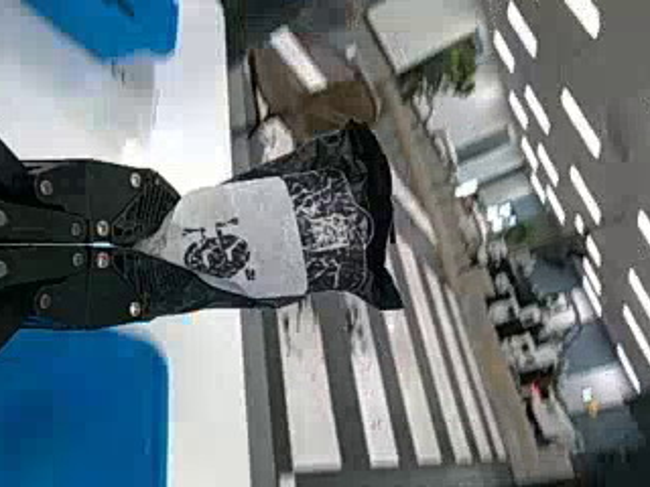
- Please tell me the depth of the point at (573, 319) as seen from the camera.
1: 21.5 ft
2: 10.2 ft
3: 4.9 ft
- 1
- How far does the point at (626, 47) lie from the point of view of this shot?
1: 13.1 ft
2: 8.2 ft
- 1
- Would you say the point at (151, 343) lies more than 0.43 ft from where the camera is?
1: No
2: Yes
- 2
- between the point at (642, 122) and the point at (451, 120) which is further from camera
1: the point at (642, 122)
2: the point at (451, 120)
- 2
- Could you check which is nearer to the camera, the point at (25, 343) or the point at (579, 337)?
1: the point at (579, 337)
2: the point at (25, 343)
- 2
